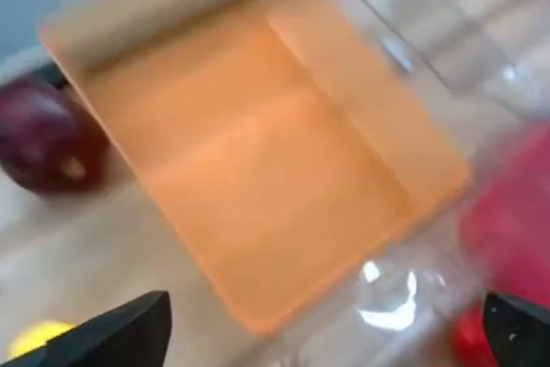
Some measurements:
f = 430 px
Depth of the dark red apple near <45, 133> from the viewer? Roughly is fine. Reply in plain English. -> Looking through the camera, the dark red apple near <45, 133> is about 26 centimetres away.
Is the dark red apple near <45, 133> to the gripper's left or to its right? Reply in plain English. -> With respect to the fingers, the dark red apple near <45, 133> is located on the left.
my fingertips and the smooth orange bin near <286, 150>: how far apart? Roughly is fine. Reply in plain English. -> Straight-line range from the fingertips to the smooth orange bin: 25 centimetres.
image from the wrist: is it up or down to get on the dark red apple near <45, 133>
Reply in plain English. -> Per the wrist feed, pointing the jaws at the dark red apple near <45, 133> needs a move up.
